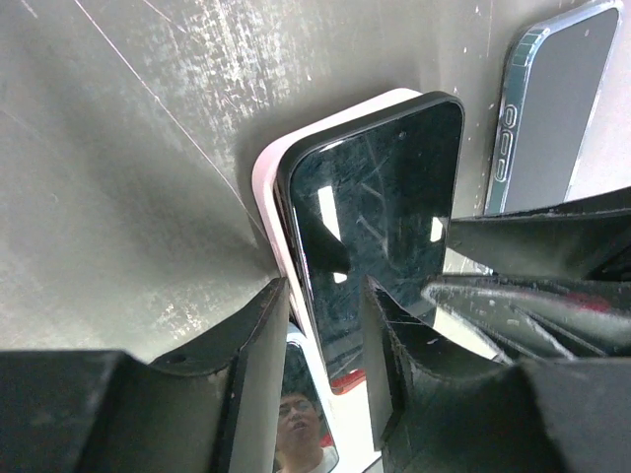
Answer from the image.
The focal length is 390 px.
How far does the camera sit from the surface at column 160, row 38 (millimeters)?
Approx. 94 millimeters
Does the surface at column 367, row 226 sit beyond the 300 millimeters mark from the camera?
No
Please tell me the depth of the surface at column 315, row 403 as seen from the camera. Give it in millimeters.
Approx. 199 millimeters
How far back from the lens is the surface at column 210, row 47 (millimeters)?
Approx. 101 millimeters
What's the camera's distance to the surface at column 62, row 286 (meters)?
Approx. 0.109 meters
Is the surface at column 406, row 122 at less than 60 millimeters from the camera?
No
